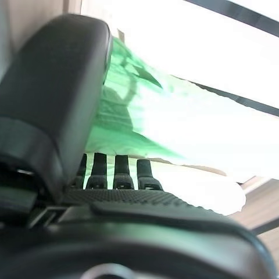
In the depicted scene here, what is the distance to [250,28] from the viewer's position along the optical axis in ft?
0.563

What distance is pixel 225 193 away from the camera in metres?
0.288

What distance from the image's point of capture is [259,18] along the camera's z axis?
0.169 m

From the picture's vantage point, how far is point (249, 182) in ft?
1.154

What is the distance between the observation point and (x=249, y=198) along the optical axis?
0.350m

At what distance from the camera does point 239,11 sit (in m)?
0.163

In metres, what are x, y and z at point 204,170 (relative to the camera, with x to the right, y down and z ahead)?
(0.095, 0.047, 0.288)

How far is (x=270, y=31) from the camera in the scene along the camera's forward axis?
0.577 feet

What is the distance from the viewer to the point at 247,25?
0.170 metres

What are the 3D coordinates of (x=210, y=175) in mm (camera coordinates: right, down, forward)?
(104, 54, 290)
